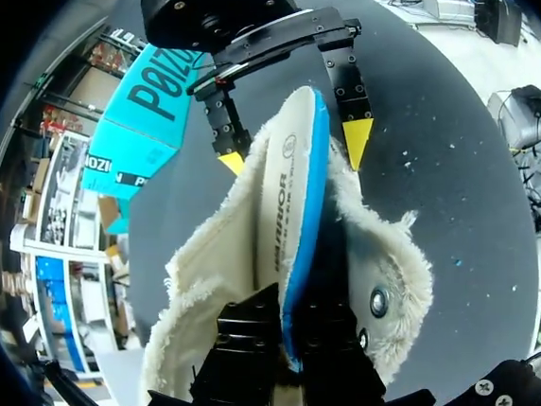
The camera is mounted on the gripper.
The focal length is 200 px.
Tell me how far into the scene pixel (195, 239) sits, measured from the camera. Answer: About 9.4 centimeters.
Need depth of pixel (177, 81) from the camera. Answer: About 32.5 centimeters.
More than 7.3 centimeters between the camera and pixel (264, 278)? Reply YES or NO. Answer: YES.
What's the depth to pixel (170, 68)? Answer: About 31.1 centimeters.
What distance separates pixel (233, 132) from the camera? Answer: About 14.2 centimeters.
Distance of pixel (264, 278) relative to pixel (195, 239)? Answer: About 4.6 centimeters.
